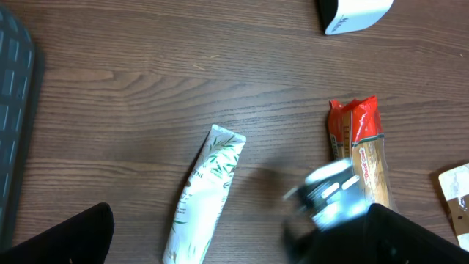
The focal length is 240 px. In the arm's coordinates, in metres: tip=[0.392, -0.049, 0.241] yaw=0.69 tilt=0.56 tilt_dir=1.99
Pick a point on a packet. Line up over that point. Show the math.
Packet: at (204, 195)
Spot straight below the gripper: (207, 172)
Gap right in the picture ≈ -0.004 m
Gap up in the picture ≈ -0.027 m
Picture right, in the arm's axes = (cos(yaw), sin(yaw)) = (cos(0.69), sin(0.69)) = (0.771, 0.637)
Picture up, in the arm's axes = (-sin(yaw), cos(yaw)) = (-0.637, 0.771)
Move = gap right * picture right + gap up * picture up = -0.004 * (0.771, 0.637) + (-0.027) * (-0.637, 0.771) = (0.014, -0.023) m
Target = tip + move = (0.392, -0.049) + (0.014, -0.023) = (0.406, -0.072) m
Distance to move = sqrt(0.014^2 + (-0.023)^2) = 0.027 m
Lined up already (within 0.02 m)? 0.027 >= 0.02, so no
